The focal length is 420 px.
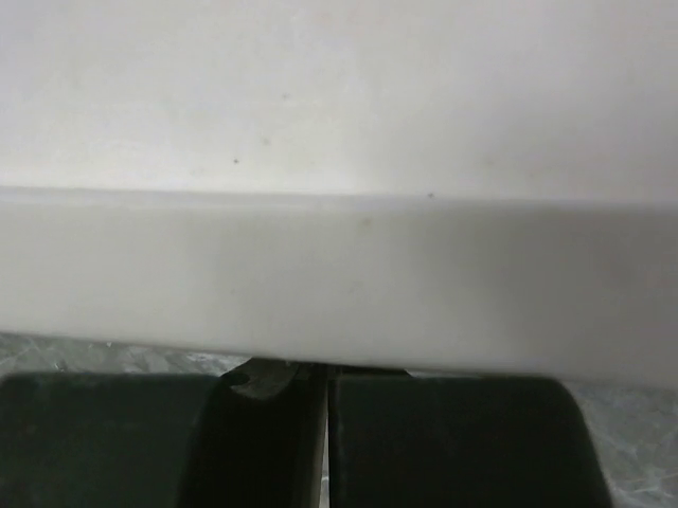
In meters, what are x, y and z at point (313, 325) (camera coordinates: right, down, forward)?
(-0.007, 0.015, 0.087)

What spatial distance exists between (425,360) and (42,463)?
0.065 m

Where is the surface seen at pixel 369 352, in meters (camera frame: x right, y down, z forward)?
(0.004, 0.020, 0.083)

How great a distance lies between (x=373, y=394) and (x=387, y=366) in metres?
0.048

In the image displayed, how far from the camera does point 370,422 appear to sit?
1.24 inches

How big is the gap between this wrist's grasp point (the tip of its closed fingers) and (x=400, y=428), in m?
0.119

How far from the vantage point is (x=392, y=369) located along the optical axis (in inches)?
3.12

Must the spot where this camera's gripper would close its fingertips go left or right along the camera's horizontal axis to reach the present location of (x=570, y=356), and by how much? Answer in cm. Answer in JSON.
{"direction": "right", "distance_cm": 4.8}

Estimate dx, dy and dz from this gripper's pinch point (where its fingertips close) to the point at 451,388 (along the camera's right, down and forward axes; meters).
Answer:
(0.014, -0.007, -0.115)

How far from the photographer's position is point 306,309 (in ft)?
0.289

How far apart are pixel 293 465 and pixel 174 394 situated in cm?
4.2

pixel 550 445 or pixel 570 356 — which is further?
pixel 570 356

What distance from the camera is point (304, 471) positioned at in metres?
0.077

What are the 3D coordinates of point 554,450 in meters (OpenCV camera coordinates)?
(0.015, 0.014, 0.030)

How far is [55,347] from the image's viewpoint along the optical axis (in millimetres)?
329

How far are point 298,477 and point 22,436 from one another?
0.050 m

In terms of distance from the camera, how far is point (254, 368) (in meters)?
0.083

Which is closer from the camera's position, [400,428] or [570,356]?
[400,428]

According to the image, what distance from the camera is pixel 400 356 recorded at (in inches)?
3.25

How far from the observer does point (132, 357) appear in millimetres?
318

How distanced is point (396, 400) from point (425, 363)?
5.2 cm

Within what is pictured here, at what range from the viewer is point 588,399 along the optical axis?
26.9 cm

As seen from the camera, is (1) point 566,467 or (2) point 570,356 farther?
(2) point 570,356
